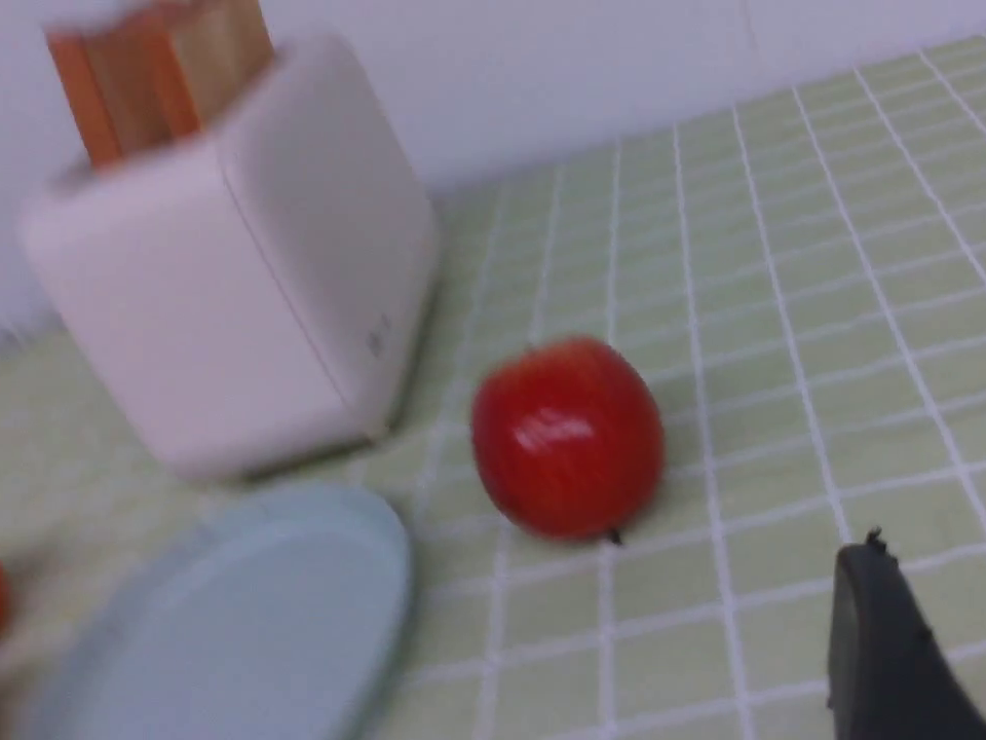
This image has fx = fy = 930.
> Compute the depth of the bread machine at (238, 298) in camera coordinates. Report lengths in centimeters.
~43.6 cm
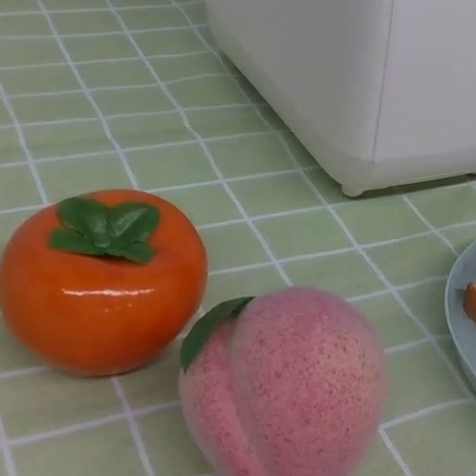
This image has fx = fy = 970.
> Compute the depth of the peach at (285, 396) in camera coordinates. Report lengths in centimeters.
~33.7 cm
